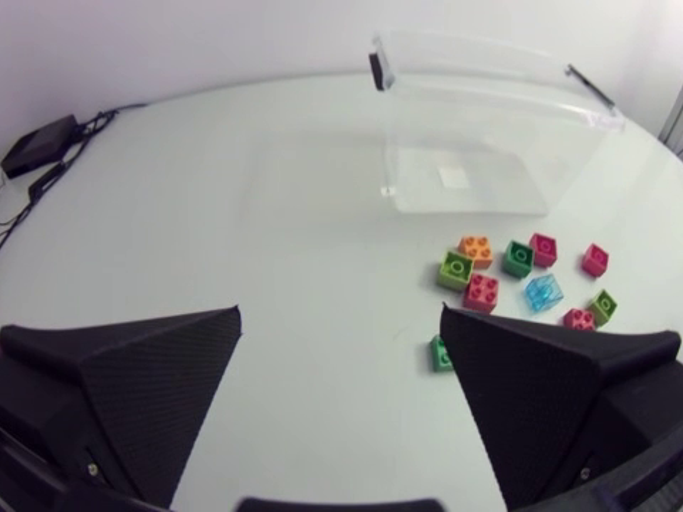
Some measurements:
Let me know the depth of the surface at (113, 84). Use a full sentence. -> The picture puts the surface at (113, 84) at a depth of 523 mm.
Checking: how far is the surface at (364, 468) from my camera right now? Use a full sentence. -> The distance between the lens and the surface at (364, 468) is 227 mm.
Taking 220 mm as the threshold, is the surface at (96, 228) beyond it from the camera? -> Yes
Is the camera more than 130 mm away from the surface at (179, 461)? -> No
